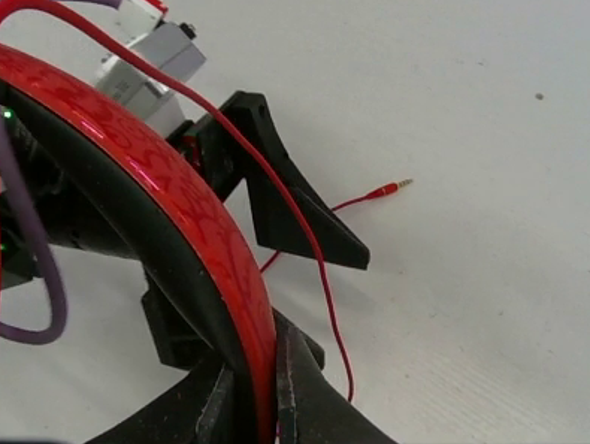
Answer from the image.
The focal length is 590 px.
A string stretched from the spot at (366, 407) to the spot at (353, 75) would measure 28.1 centimeters.
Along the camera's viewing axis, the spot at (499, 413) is 38.6 centimeters out.
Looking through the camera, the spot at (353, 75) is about 52.0 centimeters away.
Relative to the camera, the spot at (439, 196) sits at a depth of 45.8 centimeters.
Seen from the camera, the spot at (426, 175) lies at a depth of 46.8 centimeters.
